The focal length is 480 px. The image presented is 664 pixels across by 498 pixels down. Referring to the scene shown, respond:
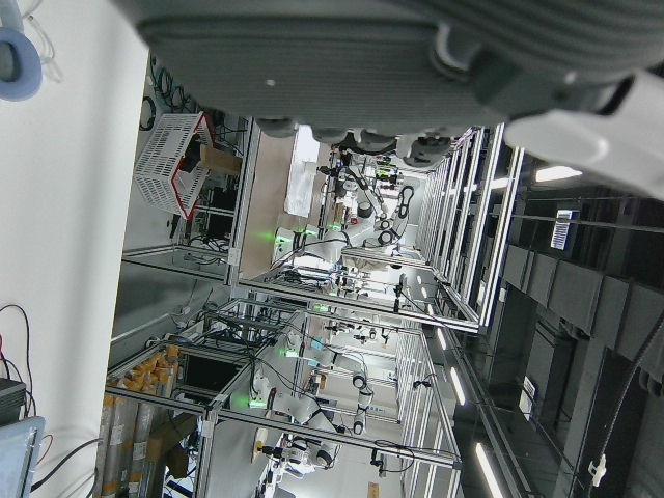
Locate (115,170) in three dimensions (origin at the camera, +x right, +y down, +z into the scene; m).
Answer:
(-0.457, -0.160, 1.005)

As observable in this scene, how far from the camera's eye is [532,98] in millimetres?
89

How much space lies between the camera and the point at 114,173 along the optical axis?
1003mm

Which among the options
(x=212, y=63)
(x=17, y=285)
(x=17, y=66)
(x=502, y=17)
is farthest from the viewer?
(x=17, y=285)

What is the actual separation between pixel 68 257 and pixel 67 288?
6.4 centimetres

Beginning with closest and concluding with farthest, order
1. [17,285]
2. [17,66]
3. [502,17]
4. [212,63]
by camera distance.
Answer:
1. [502,17]
2. [212,63]
3. [17,66]
4. [17,285]

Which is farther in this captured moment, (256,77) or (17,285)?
(17,285)

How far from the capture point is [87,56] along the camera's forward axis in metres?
0.910

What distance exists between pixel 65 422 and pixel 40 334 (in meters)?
0.209

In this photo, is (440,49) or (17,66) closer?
(440,49)

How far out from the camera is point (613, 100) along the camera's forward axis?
0.093m

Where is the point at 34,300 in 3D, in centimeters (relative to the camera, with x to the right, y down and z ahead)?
(-56.9, 10.2, 91.1)

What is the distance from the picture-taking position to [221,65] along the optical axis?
0.101 m

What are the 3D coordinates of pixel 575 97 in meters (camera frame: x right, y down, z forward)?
(0.045, -0.028, 0.089)

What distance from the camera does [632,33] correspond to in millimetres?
72

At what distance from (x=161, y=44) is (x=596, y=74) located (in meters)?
0.081

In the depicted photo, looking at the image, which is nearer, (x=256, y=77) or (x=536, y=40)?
(x=536, y=40)

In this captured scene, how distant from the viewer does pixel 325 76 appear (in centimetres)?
9.7

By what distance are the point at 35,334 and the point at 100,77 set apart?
1.688 ft

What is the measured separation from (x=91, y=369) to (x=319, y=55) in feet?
3.666

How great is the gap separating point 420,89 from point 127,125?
1.041 meters

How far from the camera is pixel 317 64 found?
0.094m

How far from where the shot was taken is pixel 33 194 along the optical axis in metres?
0.875
